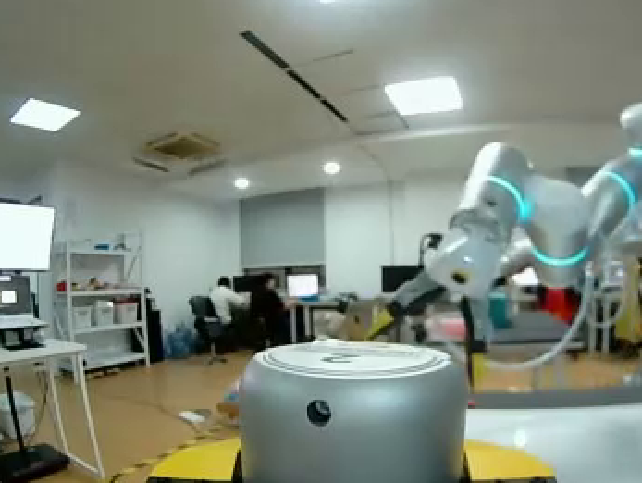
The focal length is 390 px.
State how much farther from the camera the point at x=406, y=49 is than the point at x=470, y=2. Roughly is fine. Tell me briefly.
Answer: Approximately 0.6 m.
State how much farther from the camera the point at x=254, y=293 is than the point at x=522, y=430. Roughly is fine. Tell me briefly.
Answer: Approximately 4.7 m.
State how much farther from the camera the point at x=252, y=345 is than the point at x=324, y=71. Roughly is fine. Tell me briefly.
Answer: Approximately 2.4 m.
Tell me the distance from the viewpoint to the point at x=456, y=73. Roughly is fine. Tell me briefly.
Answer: Depth: 2.8 m.
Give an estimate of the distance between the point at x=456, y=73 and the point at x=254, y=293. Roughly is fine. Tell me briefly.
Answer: About 3.7 m apart.
